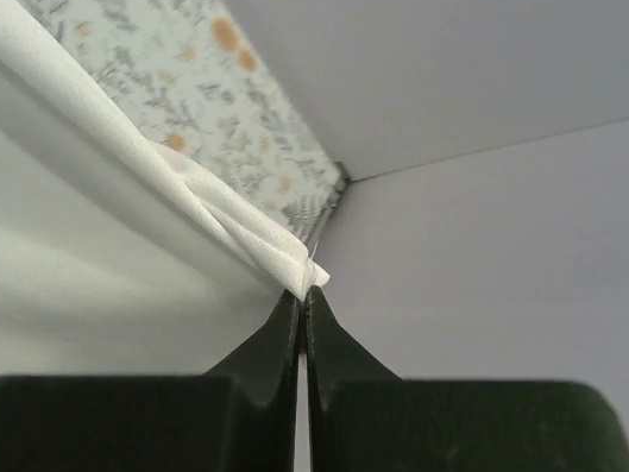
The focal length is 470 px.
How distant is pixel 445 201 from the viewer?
1.927ft

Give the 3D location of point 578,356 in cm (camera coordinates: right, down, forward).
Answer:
(21.0, 9.6, 37.3)

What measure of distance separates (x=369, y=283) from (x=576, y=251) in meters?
0.223

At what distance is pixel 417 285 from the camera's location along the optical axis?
1.700 ft

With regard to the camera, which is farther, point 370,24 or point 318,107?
point 318,107

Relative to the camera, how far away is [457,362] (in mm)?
429

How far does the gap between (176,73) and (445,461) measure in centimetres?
52.4

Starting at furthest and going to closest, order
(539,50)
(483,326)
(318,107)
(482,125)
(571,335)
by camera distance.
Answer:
(318,107) > (482,125) > (539,50) > (483,326) > (571,335)

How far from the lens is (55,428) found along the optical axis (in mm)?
31

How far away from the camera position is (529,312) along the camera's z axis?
42.3 centimetres

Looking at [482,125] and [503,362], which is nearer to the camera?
[503,362]

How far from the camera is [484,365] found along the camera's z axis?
1.352ft

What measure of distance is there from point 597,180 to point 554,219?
0.060 meters

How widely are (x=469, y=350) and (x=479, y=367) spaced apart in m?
0.021

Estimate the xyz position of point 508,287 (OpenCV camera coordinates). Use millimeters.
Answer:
(187, 49, 453)

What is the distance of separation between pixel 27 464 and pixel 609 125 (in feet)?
2.011

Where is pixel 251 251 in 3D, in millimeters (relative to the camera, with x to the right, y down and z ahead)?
(-21, 5, 156)

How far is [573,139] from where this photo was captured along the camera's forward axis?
0.533m

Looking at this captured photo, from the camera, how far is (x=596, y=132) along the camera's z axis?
20.51 inches

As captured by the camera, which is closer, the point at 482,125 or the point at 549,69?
the point at 549,69

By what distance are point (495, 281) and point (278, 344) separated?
41.4 cm

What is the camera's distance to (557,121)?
1.770ft

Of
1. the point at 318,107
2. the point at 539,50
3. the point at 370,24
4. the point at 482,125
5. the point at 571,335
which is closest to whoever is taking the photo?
the point at 571,335
